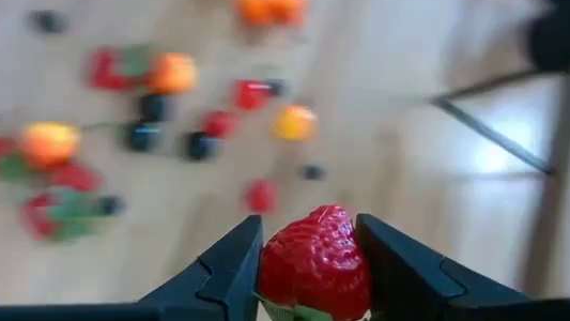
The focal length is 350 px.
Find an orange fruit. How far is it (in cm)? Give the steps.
Position in the image: (172, 76)
Edge pixels: (151, 73), (196, 73)
Size in the image = 196 - 151 = 45 px
Physical size ≈ 3.2 cm
Distance from the camera = focal length · physical size / size in the image = 350 · 3.2 / 45 = 24.9 cm
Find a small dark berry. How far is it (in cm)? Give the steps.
Position in the image: (201, 146)
Edge pixels: (187, 146), (217, 146)
Size in the image = 217 - 187 = 30 px
Physical size ≈ 2.2 cm
Distance from the camera = focal length · physical size / size in the image = 350 · 2.2 / 30 = 25.7 cm
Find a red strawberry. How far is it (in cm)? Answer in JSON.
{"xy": [314, 276], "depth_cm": 8.4}
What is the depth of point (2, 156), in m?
0.219
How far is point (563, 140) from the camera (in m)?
0.250
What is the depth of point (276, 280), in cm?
8.7
